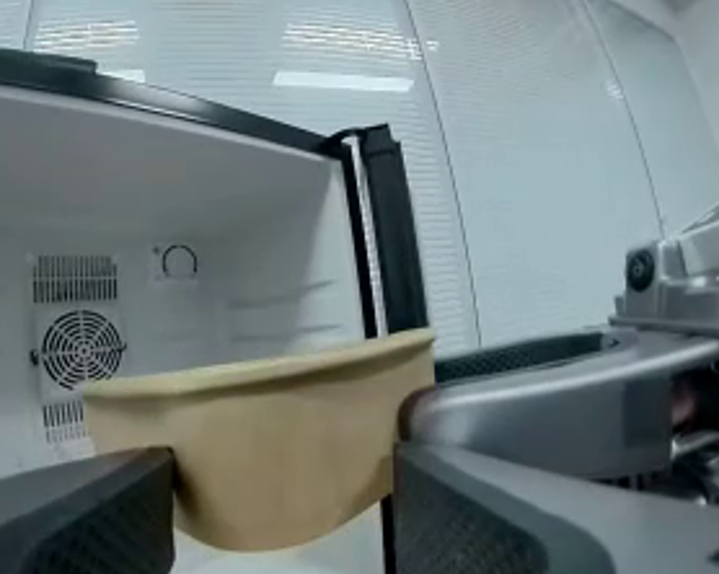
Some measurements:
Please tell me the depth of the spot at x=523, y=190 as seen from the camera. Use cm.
115.1 centimetres

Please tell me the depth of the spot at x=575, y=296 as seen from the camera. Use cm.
120.5 centimetres

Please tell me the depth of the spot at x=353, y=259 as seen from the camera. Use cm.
35.0 centimetres

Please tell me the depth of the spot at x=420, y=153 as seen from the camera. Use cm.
100.8 centimetres

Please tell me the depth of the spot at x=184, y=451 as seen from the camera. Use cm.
8.3 centimetres

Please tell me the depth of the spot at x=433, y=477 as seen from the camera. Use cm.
8.0 centimetres

